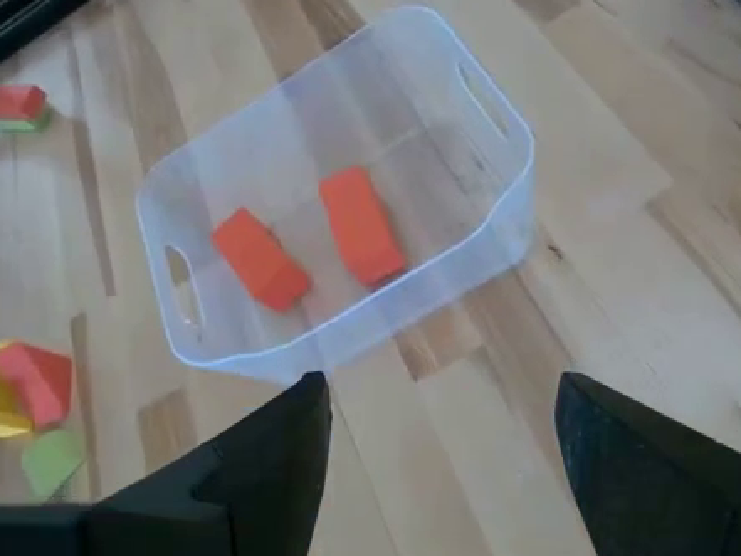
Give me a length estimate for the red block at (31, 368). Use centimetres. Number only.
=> 5.8
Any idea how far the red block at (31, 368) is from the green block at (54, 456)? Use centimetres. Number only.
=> 6.3
